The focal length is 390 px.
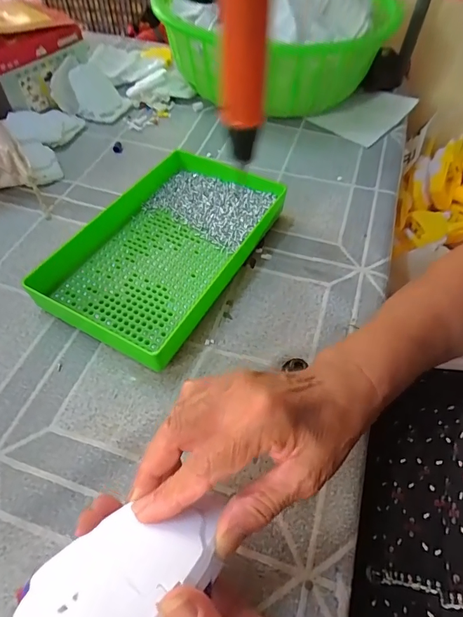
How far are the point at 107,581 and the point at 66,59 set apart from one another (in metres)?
0.54

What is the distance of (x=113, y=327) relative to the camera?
0.34 meters

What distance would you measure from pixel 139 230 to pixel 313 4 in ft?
0.90

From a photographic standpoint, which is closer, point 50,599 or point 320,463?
point 50,599

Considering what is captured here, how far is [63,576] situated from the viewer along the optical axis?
173 millimetres

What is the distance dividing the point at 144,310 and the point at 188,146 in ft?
0.91

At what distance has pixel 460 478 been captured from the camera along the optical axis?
21.8 centimetres

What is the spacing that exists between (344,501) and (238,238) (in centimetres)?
25.1

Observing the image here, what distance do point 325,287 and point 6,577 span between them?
0.33 meters

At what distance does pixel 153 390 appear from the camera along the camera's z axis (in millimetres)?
316

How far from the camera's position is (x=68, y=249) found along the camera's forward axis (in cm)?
36.0

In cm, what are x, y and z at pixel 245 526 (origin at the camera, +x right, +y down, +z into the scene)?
(0.7, 10.9, 19.7)

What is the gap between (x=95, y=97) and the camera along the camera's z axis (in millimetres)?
511

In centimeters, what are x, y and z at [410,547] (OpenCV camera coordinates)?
(11.3, 15.1, 24.9)

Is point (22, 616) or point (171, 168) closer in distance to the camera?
point (22, 616)

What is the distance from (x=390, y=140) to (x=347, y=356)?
37.4cm

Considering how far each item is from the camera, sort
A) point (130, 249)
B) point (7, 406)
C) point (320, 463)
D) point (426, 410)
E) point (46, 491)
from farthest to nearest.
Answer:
point (130, 249), point (426, 410), point (7, 406), point (46, 491), point (320, 463)

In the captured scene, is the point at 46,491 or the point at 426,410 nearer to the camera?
the point at 46,491

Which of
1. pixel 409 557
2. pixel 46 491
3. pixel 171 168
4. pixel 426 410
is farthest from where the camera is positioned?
pixel 171 168

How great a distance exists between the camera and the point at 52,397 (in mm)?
312

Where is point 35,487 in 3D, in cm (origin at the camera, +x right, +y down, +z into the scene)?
(-13.5, 12.4, 27.1)

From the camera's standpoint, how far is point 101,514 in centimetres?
21.8

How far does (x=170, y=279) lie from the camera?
1.218ft
